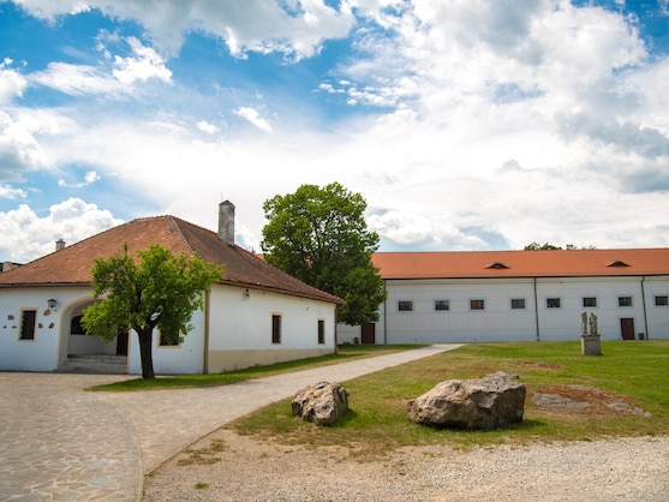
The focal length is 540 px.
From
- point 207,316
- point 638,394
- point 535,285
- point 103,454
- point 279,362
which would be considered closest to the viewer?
point 103,454

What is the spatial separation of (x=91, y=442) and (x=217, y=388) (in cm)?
640

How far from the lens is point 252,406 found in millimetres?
11032

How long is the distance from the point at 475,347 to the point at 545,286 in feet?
50.2

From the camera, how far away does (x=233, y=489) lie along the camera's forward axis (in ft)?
19.7

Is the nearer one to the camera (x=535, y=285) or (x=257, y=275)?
(x=257, y=275)

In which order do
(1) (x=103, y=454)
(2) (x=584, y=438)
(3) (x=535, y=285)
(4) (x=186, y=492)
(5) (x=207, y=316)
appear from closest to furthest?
(4) (x=186, y=492) < (1) (x=103, y=454) < (2) (x=584, y=438) < (5) (x=207, y=316) < (3) (x=535, y=285)

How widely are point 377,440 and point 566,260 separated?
4028cm

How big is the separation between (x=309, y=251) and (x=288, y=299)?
11081 mm

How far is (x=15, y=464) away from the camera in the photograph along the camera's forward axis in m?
6.63

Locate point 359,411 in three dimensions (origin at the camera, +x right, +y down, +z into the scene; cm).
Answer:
(48, 307, 1037)

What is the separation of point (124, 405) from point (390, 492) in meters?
7.39

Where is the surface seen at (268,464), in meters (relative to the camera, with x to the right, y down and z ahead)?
(-0.86, 2.78, 7.07)

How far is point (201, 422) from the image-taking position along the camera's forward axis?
9465mm

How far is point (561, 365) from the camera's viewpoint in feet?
58.5

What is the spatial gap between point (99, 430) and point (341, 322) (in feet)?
87.4

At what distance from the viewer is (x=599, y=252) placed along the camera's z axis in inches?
1788

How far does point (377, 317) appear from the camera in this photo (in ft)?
116

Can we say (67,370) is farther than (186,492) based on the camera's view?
Yes

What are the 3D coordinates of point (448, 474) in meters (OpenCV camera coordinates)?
(1.41, 2.77, 6.69)

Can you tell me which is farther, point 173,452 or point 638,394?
point 638,394

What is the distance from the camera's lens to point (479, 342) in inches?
1561

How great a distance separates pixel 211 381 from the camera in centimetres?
1591
